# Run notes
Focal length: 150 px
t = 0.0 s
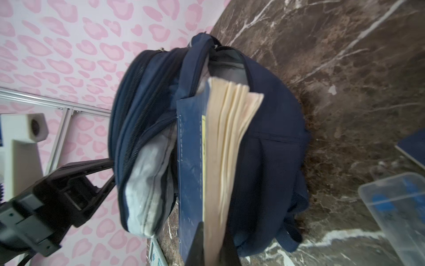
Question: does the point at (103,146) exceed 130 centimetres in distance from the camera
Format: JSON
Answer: {"result": false}

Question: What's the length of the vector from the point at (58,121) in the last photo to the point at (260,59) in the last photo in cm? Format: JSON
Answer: {"result_cm": 91.6}

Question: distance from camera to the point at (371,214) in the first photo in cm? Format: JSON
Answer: {"result_cm": 14.1}

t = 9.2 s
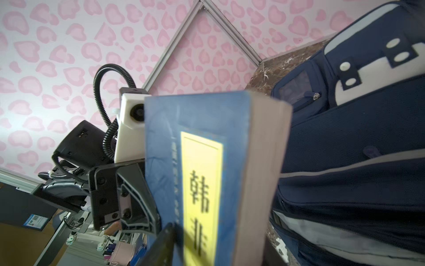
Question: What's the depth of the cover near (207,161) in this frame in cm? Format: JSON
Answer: {"result_cm": 5.9}

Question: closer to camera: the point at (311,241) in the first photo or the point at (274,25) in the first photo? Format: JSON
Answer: {"result": "point at (311,241) in the first photo"}

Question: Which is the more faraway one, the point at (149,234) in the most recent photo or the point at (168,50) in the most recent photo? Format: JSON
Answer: {"result": "point at (168,50) in the most recent photo"}

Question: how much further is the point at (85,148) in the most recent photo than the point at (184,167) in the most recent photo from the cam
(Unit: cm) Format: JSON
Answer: {"result_cm": 13.3}

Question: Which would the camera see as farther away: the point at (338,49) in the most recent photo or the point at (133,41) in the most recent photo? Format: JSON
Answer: {"result": "point at (133,41) in the most recent photo"}

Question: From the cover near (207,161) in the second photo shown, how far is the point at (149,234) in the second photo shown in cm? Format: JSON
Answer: {"result_cm": 9.9}

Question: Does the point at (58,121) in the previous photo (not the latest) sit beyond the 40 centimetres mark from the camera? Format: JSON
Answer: {"result": true}

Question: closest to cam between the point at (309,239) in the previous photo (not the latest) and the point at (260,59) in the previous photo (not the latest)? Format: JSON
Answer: {"result": "point at (309,239) in the previous photo (not the latest)"}

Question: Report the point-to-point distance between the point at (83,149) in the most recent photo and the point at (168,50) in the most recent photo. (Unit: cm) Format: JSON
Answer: {"result_cm": 59.5}

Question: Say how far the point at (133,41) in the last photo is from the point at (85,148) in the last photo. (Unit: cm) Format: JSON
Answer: {"result_cm": 60.9}

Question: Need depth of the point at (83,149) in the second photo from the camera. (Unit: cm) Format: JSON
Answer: {"result_cm": 20.5}

